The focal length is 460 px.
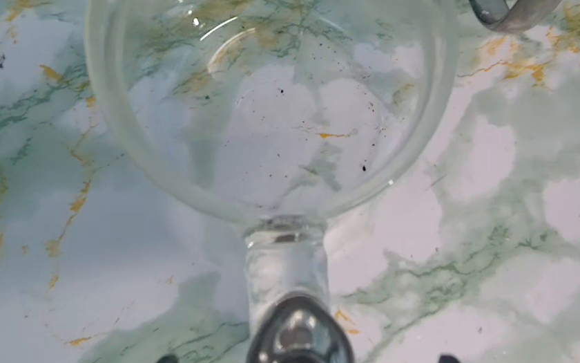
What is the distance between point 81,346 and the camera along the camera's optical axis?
0.639 feet

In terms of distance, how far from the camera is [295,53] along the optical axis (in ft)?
0.664

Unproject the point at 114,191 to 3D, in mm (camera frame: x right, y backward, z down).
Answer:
(-72, -197, 2)

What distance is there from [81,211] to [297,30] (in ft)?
0.381

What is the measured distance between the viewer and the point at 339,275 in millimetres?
199

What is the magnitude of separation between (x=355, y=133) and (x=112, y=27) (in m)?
0.115

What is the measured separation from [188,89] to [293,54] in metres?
0.048

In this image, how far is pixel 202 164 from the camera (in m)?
0.199

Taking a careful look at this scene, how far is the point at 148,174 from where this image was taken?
0.197m

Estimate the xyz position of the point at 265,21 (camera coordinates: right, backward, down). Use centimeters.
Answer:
(-1.0, -20.3, -6.9)

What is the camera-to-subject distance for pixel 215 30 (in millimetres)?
202

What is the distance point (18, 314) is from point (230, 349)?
0.085 m

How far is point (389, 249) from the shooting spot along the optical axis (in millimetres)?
200

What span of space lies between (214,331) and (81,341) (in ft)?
0.170

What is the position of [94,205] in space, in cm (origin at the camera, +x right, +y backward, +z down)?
(-8.0, -19.7, 0.7)

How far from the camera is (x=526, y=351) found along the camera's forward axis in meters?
0.201

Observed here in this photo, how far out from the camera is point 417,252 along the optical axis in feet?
0.659

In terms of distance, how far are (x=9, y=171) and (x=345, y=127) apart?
5.59 inches
